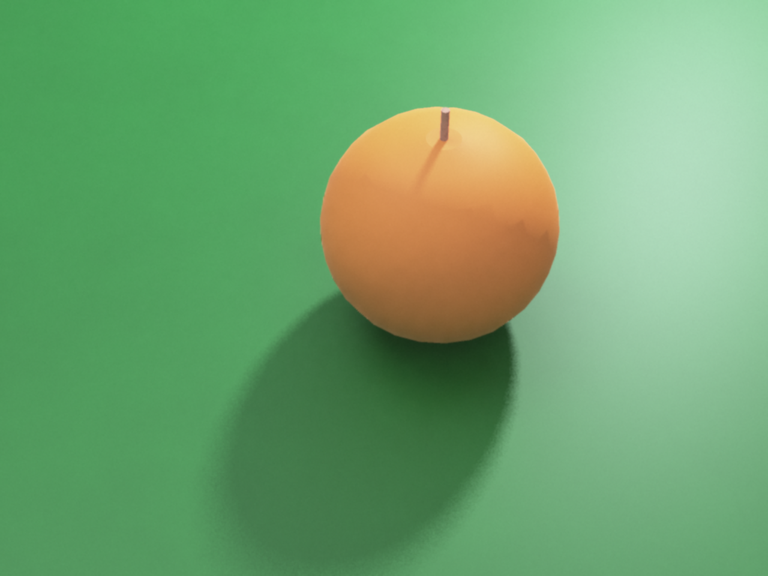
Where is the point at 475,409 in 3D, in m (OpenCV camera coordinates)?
(0.027, 0.037, 0.368)

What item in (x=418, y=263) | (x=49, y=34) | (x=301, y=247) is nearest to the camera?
(x=418, y=263)

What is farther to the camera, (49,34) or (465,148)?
(49,34)

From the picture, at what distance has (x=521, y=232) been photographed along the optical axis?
0.35m

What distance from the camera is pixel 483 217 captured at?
34.2cm

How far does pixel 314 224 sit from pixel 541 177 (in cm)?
9.7

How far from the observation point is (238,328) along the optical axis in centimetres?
39.1

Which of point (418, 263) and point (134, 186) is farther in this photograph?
point (134, 186)

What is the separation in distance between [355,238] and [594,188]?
0.12m

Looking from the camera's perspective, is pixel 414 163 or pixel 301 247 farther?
pixel 301 247

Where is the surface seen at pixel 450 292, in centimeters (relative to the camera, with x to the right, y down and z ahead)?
(1.9, 0.1, 34.6)

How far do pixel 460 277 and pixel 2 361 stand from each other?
14.6 centimetres

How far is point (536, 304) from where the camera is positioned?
0.40 meters

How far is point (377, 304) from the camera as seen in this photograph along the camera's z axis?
357 mm

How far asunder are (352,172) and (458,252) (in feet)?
0.13

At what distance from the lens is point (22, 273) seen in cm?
40.8

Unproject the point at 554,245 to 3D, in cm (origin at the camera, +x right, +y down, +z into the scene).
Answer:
(5.1, -1.3, 36.4)

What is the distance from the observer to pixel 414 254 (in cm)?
34.3

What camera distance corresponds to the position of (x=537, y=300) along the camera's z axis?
15.78 inches

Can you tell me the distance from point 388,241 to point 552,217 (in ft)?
0.17

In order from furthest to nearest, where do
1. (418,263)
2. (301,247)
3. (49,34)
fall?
(49,34) > (301,247) > (418,263)

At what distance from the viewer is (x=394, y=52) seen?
500 mm

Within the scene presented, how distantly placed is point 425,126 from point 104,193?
0.14 metres
